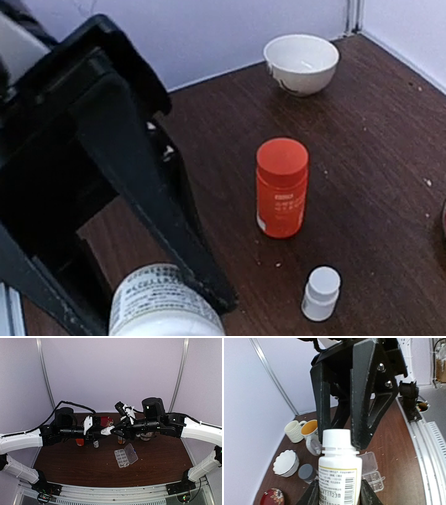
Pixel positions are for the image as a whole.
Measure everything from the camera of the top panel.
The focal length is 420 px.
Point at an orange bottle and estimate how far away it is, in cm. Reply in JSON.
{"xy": [283, 186], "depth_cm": 39.9}
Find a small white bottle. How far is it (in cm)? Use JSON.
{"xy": [323, 292], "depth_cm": 34.8}
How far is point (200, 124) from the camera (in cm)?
62.4
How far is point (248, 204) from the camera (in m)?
0.505
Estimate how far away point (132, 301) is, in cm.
11.3
